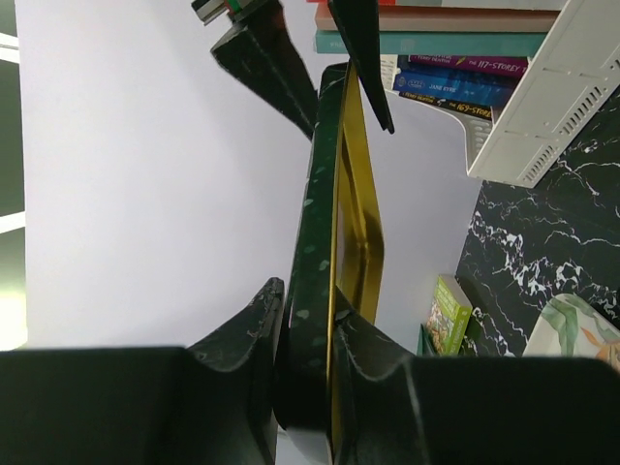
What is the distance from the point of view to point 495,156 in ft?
1.532

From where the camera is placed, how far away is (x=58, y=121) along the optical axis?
737 mm

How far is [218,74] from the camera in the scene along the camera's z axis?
68.2 cm

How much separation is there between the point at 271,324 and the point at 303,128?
0.394ft

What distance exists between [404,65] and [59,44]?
65.5 centimetres

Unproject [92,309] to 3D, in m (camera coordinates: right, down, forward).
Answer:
(-0.500, 0.168, 0.855)

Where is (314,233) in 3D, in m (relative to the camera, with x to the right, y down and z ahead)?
(0.001, -0.001, 0.117)

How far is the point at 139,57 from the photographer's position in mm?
685

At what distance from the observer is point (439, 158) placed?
69.3 cm

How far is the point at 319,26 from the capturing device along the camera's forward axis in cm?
39.2

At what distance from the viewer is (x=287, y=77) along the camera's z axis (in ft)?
0.579

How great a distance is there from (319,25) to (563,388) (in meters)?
0.428

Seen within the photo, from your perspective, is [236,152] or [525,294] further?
[236,152]

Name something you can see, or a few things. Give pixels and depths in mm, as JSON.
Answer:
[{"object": "lid", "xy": [327, 222], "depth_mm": 119}]

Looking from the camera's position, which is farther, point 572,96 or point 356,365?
point 572,96

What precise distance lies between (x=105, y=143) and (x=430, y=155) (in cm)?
63.0

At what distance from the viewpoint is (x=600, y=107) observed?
0.389 meters

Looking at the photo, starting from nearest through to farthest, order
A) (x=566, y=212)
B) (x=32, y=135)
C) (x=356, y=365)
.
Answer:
(x=356, y=365) → (x=566, y=212) → (x=32, y=135)
